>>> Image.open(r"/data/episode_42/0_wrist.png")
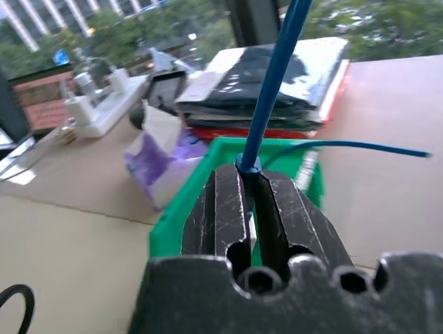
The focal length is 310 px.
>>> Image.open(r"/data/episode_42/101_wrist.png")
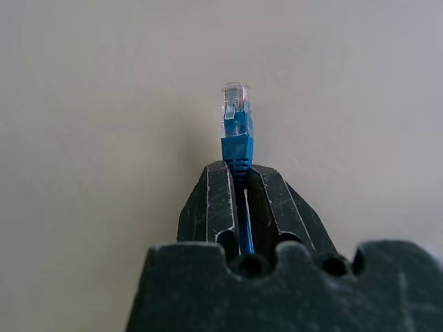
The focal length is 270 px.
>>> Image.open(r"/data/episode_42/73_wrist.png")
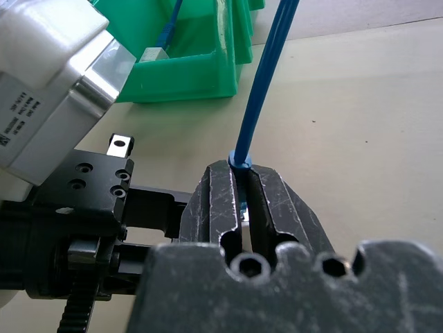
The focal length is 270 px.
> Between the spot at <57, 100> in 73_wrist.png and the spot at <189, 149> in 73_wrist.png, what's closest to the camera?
the spot at <57, 100> in 73_wrist.png
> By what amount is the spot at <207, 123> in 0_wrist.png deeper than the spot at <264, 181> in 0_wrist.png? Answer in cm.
39.4 centimetres
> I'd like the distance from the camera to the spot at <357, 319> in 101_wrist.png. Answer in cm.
4.8 centimetres
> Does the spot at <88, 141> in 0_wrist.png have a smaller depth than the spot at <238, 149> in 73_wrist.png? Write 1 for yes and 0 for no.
0
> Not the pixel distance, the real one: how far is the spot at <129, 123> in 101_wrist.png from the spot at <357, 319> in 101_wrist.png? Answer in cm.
11.0 centimetres
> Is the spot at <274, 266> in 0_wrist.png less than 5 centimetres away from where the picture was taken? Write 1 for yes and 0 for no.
0
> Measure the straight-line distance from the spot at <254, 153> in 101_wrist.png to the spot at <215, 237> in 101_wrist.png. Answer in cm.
5.4 centimetres
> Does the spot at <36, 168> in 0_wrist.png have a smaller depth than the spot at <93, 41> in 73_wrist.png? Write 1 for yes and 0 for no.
0
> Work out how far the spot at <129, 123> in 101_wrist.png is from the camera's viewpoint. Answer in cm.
12.4 centimetres
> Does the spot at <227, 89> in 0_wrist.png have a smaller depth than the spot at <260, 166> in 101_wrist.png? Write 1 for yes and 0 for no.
0
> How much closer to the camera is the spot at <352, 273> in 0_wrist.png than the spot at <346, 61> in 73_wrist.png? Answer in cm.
13.5 centimetres
